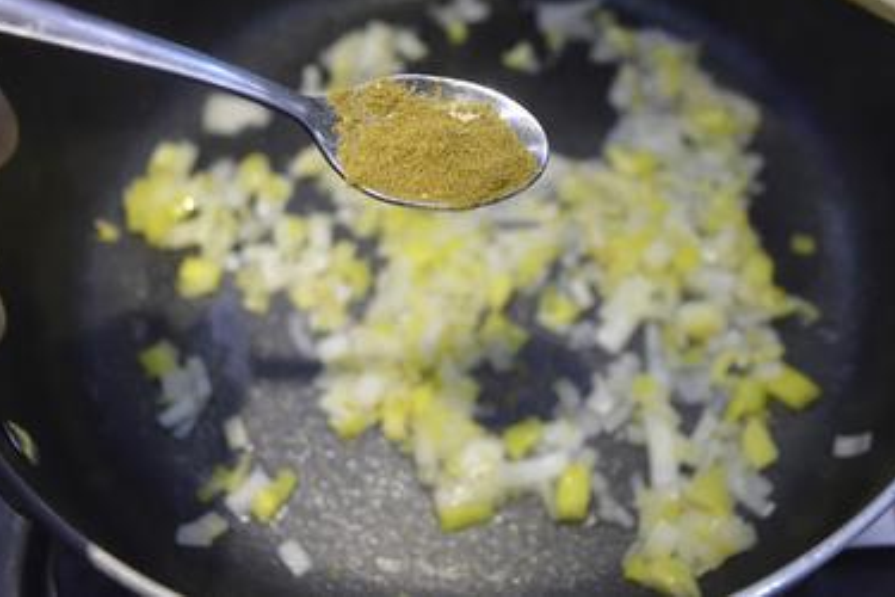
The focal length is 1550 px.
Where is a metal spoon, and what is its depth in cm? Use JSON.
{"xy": [223, 75], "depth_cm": 29.5}
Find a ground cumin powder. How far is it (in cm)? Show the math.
Pixel: (428, 146)
Edge pixels: (337, 122), (533, 173)
Size in pixels = sqrt((533 - 337)^2 + (173 - 122)^2) = 203 px
True size ≈ 4.1 cm
Distance from the camera = focal length * true size / size in pixels = 1550 * 4.1 / 203 = 31.3 cm
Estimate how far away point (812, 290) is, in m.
0.374
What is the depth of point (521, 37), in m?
0.417
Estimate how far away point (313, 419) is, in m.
0.356
